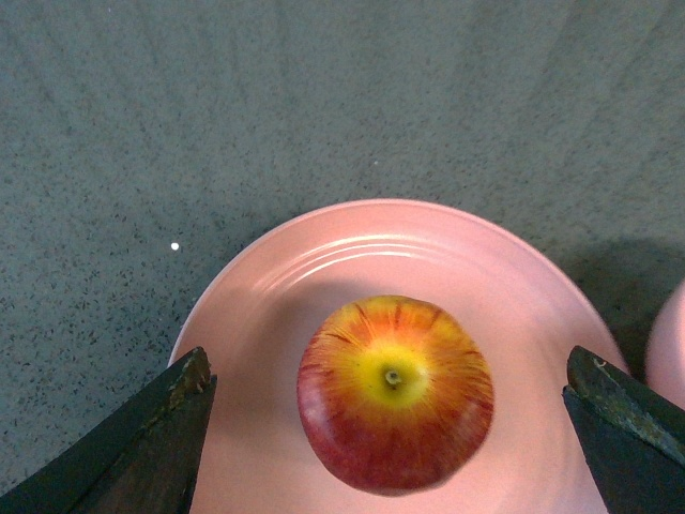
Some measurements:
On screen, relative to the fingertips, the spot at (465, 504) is lower.
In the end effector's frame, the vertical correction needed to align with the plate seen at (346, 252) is 40mm down.
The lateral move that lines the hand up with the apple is 8mm right.
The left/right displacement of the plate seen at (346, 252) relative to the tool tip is 6mm left.
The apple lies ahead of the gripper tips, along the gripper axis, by 18mm.
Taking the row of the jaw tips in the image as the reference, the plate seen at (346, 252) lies above it.
